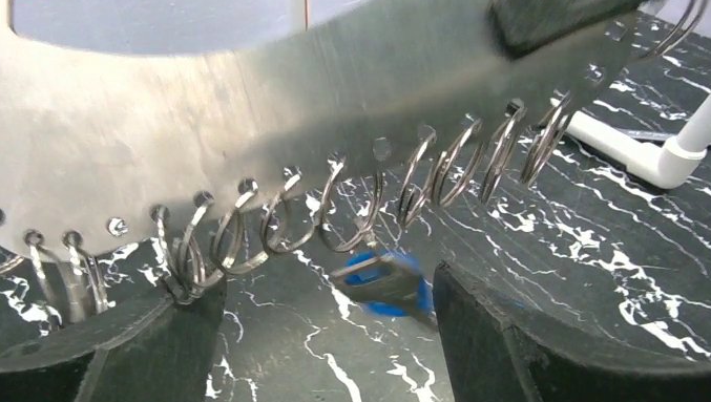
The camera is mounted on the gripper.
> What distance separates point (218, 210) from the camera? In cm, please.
I'd say 9.7 cm.
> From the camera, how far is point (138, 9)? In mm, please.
504 mm, roughly.
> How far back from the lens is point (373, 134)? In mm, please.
The depth is 98 mm.
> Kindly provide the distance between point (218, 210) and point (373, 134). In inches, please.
Looks like 1.5 in.
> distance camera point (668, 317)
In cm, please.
Around 36.8 cm.
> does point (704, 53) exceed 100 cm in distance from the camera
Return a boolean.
false
